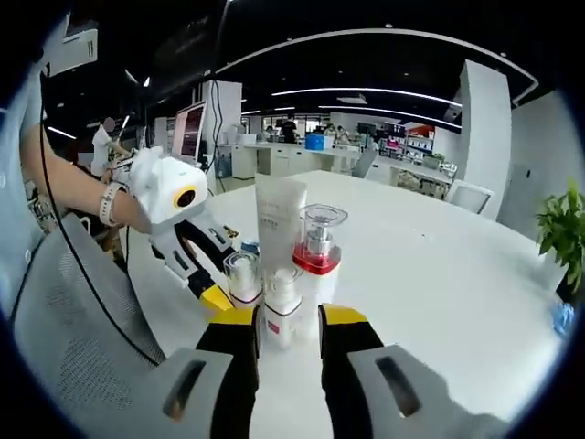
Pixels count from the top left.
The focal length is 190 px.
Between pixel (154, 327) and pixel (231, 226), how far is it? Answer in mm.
Roughly 328 mm in a straight line.
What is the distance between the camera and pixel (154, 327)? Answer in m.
0.190 m or so.
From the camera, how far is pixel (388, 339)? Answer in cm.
That's 19.6 cm.
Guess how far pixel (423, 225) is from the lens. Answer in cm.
Maybe 52.1 cm.
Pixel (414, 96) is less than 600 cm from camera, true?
Yes.
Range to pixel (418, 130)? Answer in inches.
Roughly 162.9 in.
